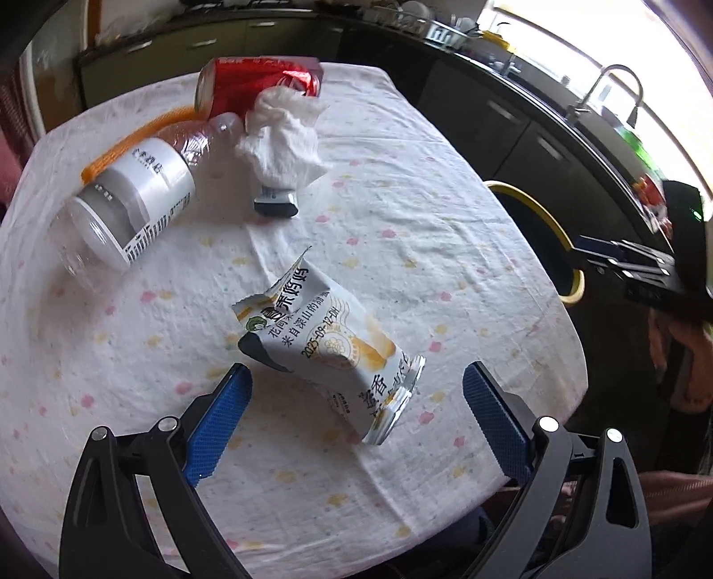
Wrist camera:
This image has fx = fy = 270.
nearer of the wrapper located at (321, 339) and pixel (415, 158)	the wrapper located at (321, 339)
the wrapper located at (321, 339) → pixel (415, 158) length	24.1 cm
distance pixel (479, 448) to pixel (286, 140)	23.1 cm
range pixel (212, 368) to pixel (316, 517)	9.2 cm
pixel (479, 448) depth (from camera)	13.3 cm
pixel (316, 517) camera distance	9.9 cm
depth to pixel (212, 368)	12.3 cm
